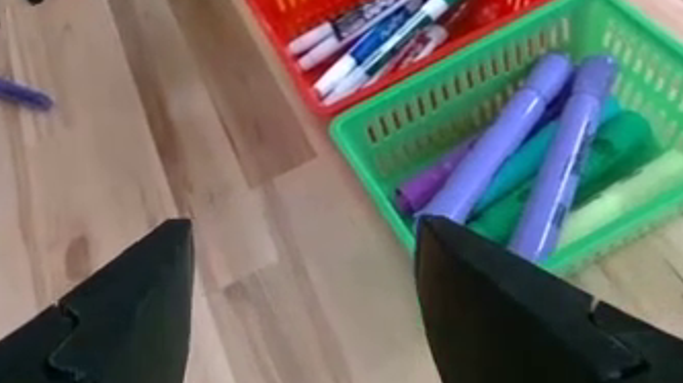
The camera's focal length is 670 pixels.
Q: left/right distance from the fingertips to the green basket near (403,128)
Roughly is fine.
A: Right: 68 millimetres
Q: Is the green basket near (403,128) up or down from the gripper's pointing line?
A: Down
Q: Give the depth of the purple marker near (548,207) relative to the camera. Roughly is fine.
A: About 287 millimetres
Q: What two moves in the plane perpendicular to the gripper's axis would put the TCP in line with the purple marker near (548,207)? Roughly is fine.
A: Right: 120 millimetres, down: 78 millimetres
